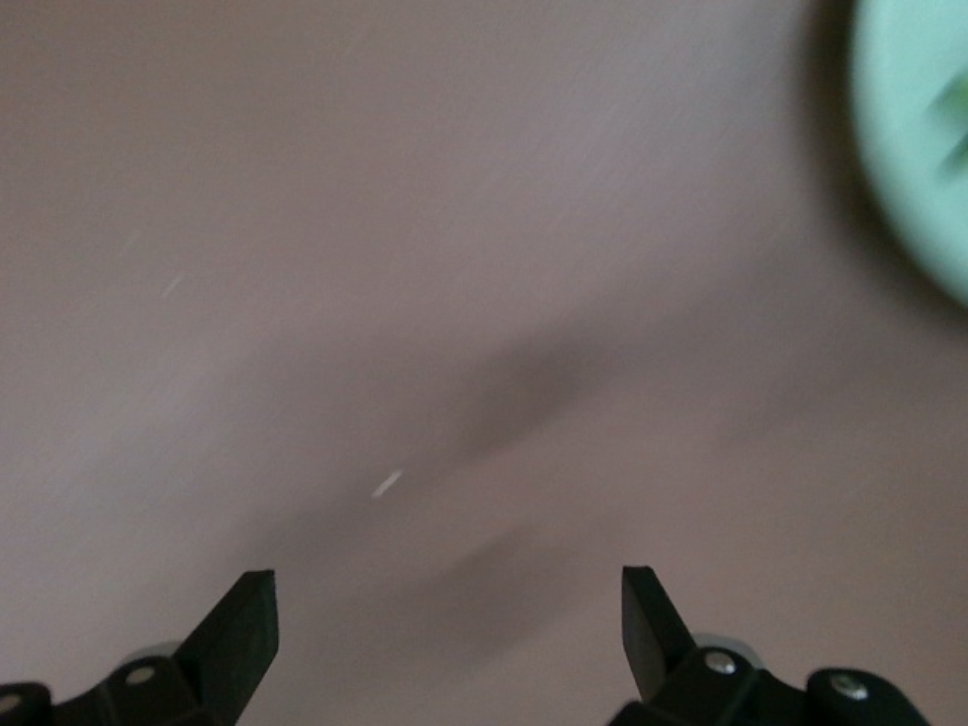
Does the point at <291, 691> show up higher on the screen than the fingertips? no
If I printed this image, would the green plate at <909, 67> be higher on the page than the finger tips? yes
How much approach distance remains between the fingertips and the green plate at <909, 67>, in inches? 1.9
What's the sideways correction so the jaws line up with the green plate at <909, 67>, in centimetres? 15.3 to the right
